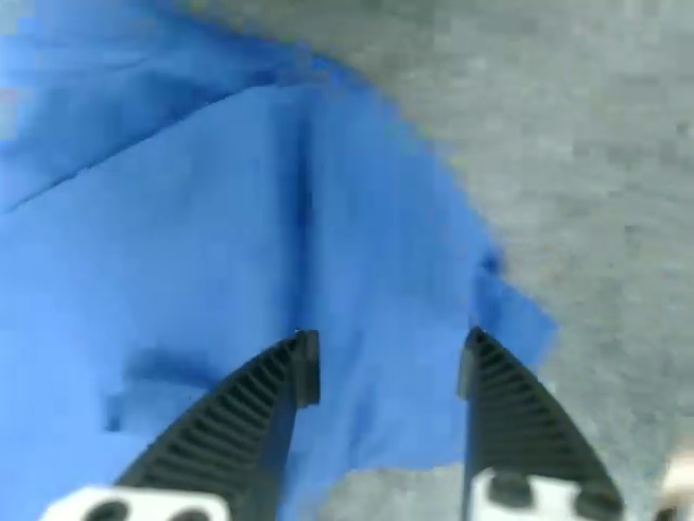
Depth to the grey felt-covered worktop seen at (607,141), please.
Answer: It's roughly 15.9 cm from the lens.
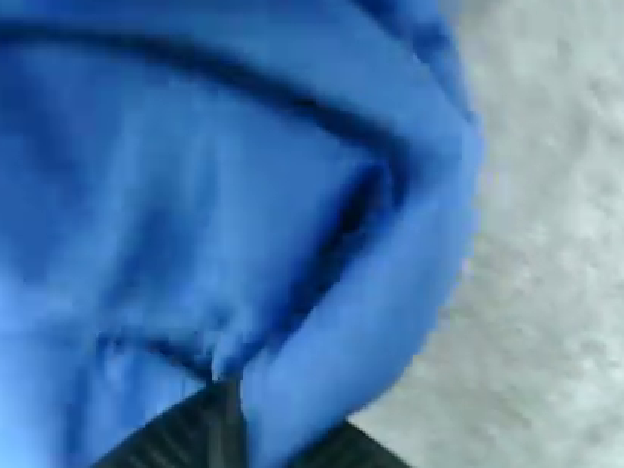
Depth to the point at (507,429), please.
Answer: It's roughly 19.5 cm from the lens.
